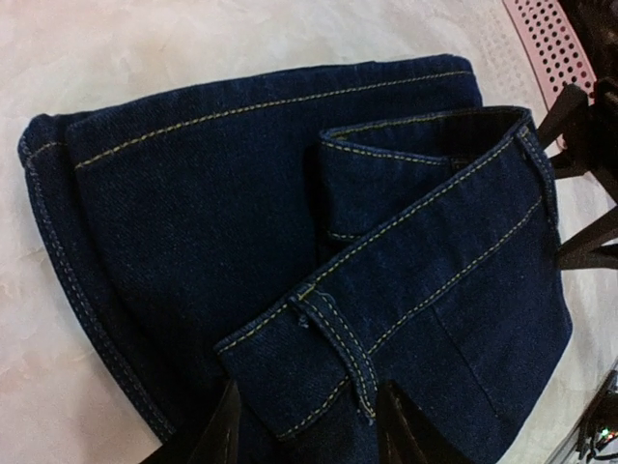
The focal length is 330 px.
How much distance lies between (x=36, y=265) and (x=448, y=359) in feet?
0.574

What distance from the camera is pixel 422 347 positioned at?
126mm

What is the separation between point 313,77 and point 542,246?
146mm

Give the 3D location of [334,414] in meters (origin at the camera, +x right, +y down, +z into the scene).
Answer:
(0.010, 0.066, 0.103)

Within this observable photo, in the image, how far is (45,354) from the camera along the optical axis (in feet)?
0.296

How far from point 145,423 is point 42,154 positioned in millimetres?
105

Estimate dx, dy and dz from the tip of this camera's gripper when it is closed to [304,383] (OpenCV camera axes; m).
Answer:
(-0.001, -0.001, 0.009)

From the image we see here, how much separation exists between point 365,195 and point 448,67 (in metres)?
0.113

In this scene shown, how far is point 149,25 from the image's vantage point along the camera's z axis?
0.129 m

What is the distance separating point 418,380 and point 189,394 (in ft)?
0.300

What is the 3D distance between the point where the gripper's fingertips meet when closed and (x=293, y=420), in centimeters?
1.3

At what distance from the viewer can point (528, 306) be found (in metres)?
0.149

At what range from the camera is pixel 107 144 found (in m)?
0.089

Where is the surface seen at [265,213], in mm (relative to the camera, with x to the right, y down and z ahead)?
(-15, -5, 122)

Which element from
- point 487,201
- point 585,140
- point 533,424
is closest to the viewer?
point 487,201

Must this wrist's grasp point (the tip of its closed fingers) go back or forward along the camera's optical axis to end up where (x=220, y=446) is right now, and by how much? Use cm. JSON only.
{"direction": "back", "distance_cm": 2.0}

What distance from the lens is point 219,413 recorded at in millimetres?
74

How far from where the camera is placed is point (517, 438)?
20.0 cm

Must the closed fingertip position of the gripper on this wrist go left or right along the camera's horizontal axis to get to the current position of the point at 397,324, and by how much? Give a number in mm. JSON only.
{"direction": "right", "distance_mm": 36}

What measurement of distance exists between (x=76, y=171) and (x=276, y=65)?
113 millimetres

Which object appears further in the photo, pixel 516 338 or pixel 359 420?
pixel 516 338

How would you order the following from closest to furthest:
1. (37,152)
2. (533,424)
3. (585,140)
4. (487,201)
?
1. (37,152)
2. (487,201)
3. (585,140)
4. (533,424)

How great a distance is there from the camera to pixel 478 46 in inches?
10.71

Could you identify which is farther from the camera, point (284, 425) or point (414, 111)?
point (414, 111)

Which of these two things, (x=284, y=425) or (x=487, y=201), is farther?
(x=487, y=201)

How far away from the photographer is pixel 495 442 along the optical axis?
0.429 feet

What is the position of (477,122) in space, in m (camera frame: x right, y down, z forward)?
(0.097, -0.059, 0.162)
